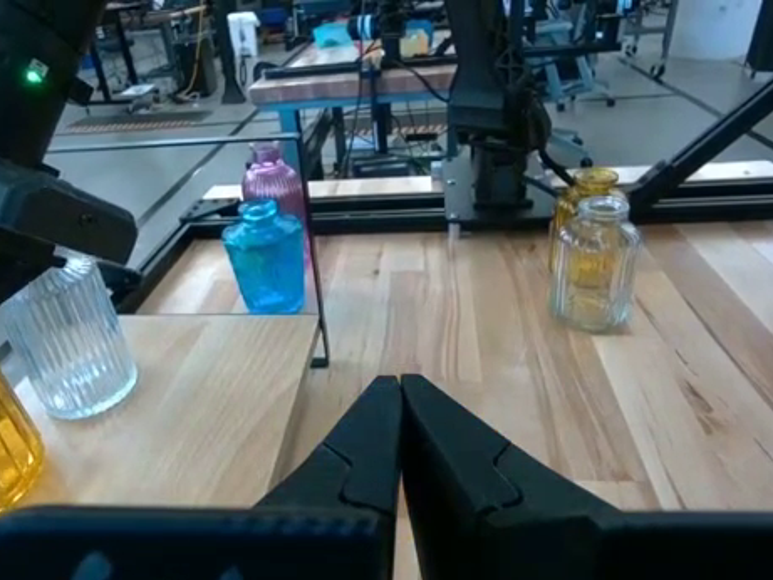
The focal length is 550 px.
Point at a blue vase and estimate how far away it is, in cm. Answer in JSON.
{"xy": [262, 240], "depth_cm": 45.8}
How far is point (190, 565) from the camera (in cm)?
3.5
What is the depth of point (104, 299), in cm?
33.1
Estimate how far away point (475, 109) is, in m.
0.524
